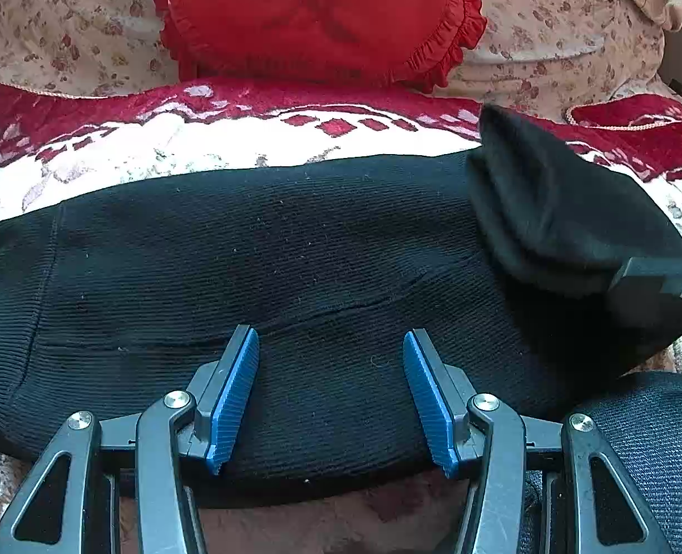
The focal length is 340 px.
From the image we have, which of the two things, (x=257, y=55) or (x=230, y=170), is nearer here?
(x=230, y=170)

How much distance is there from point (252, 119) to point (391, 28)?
0.228 metres

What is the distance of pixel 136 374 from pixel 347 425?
7.3cm

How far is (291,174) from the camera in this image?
14.7cm

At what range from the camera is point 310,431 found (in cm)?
9.5

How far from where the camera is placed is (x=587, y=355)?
111 mm

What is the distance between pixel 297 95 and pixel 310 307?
24.6cm

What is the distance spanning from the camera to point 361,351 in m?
0.113

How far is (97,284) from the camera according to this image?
0.364 feet

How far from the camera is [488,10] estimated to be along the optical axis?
39.8 centimetres

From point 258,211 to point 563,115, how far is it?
0.616 meters

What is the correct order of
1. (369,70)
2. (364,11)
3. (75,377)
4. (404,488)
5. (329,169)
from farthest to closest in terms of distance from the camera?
(369,70), (364,11), (329,169), (404,488), (75,377)

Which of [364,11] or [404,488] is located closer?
[404,488]

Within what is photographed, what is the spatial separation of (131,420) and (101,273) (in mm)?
73

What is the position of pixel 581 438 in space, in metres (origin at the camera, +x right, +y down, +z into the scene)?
(0.056, 0.038, 0.059)

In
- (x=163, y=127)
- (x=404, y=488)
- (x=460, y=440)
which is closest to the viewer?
(x=460, y=440)

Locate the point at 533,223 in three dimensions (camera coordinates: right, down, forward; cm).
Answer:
(7.1, -1.9, 11.1)

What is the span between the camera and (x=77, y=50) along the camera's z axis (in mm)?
319

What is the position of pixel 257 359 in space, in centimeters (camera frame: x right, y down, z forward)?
(-2.7, 2.7, 10.7)

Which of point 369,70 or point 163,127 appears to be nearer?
point 163,127

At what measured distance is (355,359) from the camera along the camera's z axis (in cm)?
11.1

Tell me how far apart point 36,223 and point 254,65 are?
11.94 inches

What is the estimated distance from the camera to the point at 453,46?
0.370 m
